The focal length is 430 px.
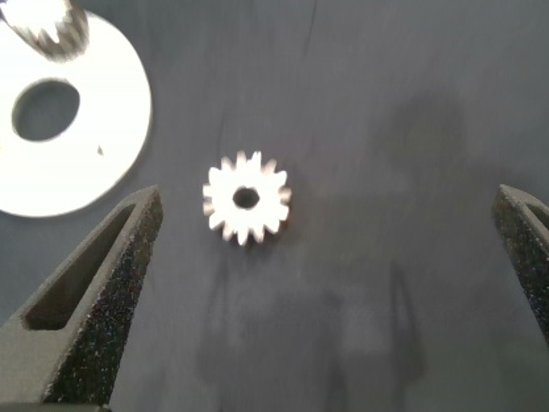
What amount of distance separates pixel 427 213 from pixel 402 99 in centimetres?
7.7

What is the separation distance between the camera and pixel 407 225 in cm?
26.0

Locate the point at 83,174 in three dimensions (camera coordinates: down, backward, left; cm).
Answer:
(-2.0, -27.6, 12.1)

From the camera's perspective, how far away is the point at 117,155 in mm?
276

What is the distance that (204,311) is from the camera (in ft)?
0.85

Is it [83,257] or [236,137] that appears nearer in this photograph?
[83,257]

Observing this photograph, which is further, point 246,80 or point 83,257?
point 246,80

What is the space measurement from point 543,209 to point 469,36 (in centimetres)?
21.7

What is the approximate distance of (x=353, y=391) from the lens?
0.797 ft

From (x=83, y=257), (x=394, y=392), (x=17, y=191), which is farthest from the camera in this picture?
(x=17, y=191)

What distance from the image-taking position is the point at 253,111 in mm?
282

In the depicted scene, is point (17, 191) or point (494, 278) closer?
point (494, 278)

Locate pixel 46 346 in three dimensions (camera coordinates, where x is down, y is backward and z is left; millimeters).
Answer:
(24, -74, 39)

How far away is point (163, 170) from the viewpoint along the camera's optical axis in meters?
0.28

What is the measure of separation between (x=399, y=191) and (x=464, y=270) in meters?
0.06

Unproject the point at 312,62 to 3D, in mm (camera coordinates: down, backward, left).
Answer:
(-95, -286, -25)

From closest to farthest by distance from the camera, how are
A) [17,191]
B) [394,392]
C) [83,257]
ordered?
[83,257]
[394,392]
[17,191]

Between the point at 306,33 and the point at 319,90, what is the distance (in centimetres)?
4.2

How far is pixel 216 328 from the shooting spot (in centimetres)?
25.5

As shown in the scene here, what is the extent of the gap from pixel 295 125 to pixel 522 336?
187 mm

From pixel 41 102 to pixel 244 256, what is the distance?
0.570ft

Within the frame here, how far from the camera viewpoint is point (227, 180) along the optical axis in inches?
9.57

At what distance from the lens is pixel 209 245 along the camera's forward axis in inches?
10.47
